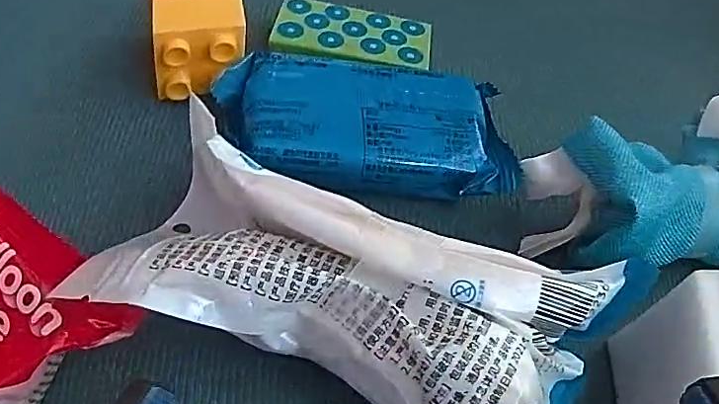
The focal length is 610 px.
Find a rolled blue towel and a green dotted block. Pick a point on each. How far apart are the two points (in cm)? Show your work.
Rolled blue towel: pixel (685, 196), depth: about 18.1 cm
Green dotted block: pixel (352, 30), depth: about 22.3 cm
Gap in the image plane: about 12.8 cm
Depth gap = 22.3 - 18.1 = 4.2 cm
Straight-line distance = sqrt(gap in the image plane^2 + depth gap^2) = sqrt(12.8^2 + 4.2^2) = 13.5 cm
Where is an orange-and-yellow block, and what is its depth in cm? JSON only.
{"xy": [197, 28], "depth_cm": 18.1}
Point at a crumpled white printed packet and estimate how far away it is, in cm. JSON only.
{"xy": [389, 304], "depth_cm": 13.3}
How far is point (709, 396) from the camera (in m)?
0.098
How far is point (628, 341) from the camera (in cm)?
17.6
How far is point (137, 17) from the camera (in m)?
0.221
